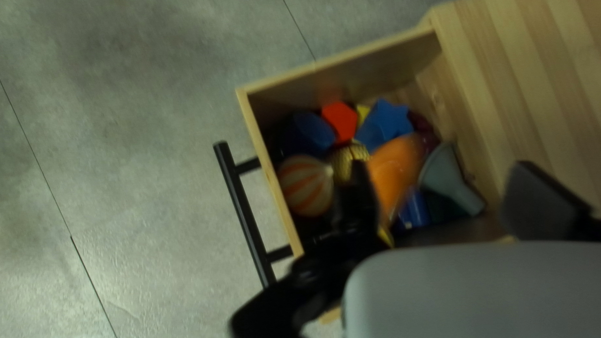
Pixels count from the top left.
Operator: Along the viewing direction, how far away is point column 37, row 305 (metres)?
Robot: 0.320 metres.
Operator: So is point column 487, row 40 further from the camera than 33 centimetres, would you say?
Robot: No.
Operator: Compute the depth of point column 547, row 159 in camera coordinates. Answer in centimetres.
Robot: 21.2 centimetres.
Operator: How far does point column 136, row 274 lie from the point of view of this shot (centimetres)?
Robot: 33.2 centimetres.
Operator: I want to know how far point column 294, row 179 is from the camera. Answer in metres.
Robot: 0.272 metres.
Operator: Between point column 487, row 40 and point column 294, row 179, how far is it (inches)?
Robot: 6.6 inches.
